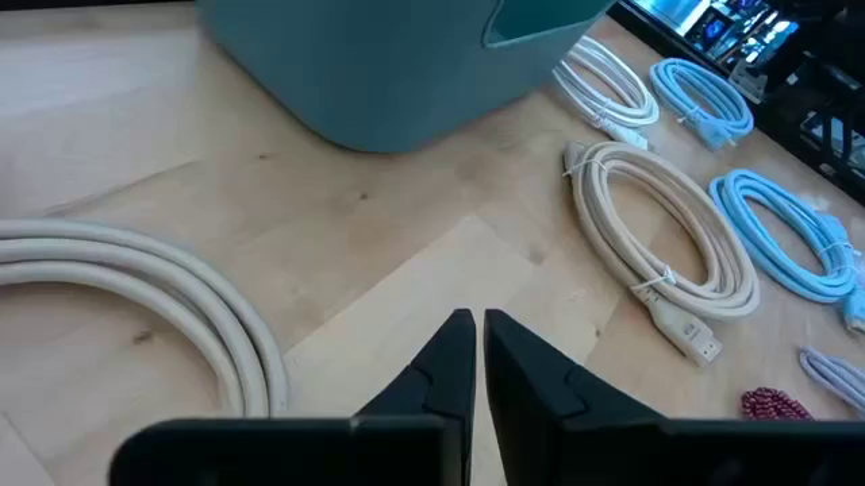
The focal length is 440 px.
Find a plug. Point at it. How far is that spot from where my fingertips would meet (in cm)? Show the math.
Where the fingertips would meet: pixel (476, 323), depth ≈ 11.0 cm
Plug: pixel (680, 324), depth ≈ 25.4 cm
Forward = object depth - fingertip depth = 25.4 - 11.0 = 14.4 cm
Right of the fingertips ≈ 13.3 cm
Down from the fingertips ≈ 2.6 cm
Straight-line distance = √(forward² + right² + down²) = √(14.4² + 13.3² + 2.6²) = 19.8 cm
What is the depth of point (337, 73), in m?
0.20
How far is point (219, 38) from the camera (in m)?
0.23
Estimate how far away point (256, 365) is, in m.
0.15
